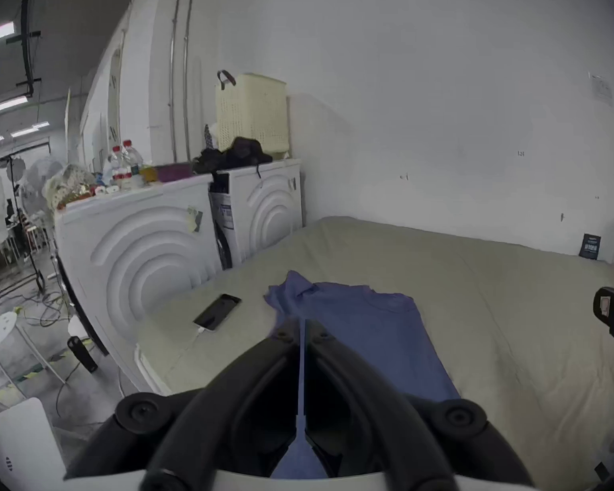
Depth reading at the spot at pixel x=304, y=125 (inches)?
About 51.0 inches.
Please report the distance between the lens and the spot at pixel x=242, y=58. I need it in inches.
About 51.0 inches.
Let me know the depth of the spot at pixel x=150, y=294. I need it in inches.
About 24.4 inches.
